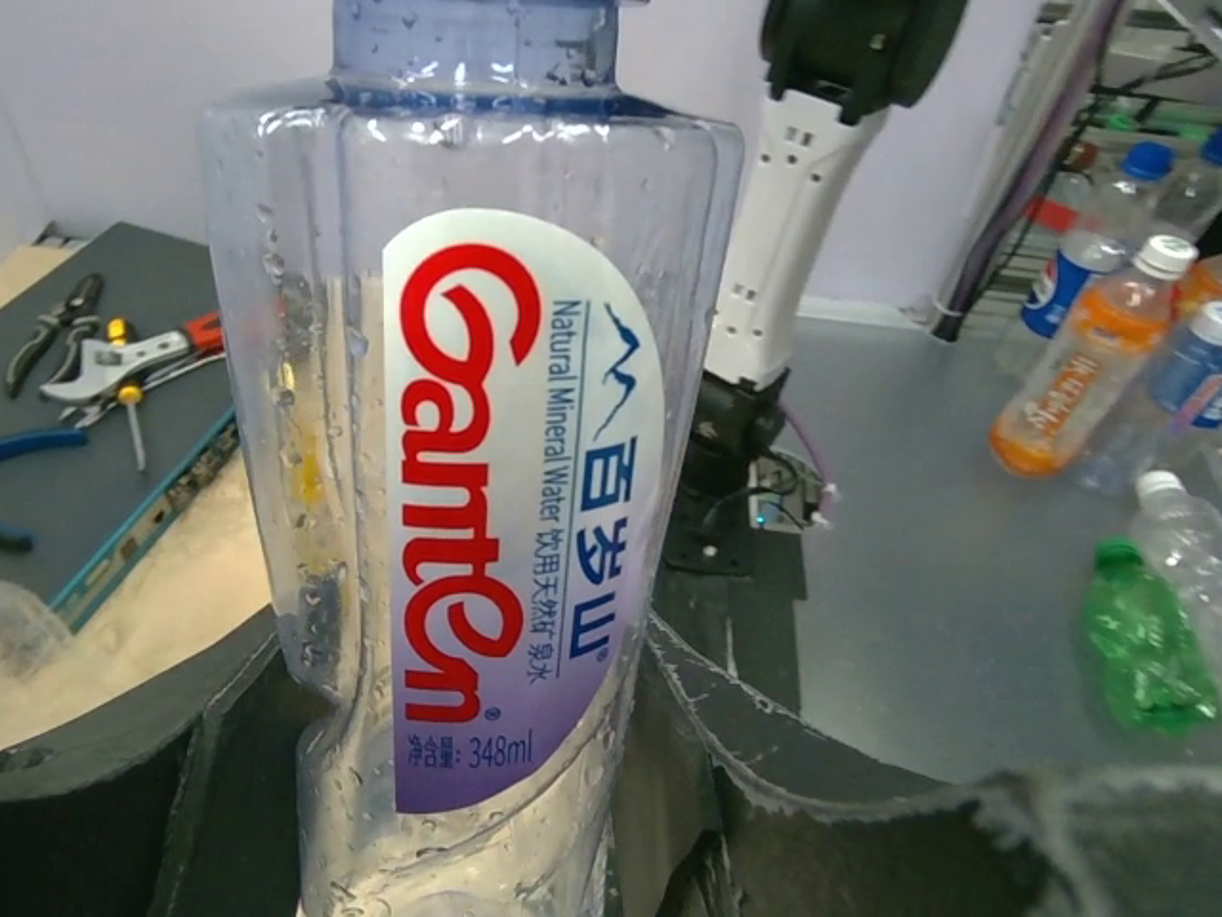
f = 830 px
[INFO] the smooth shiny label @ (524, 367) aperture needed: 2.7 centimeters
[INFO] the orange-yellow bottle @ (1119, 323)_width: 6.3 centimeters
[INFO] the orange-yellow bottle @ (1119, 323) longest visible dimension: 21.9 centimeters
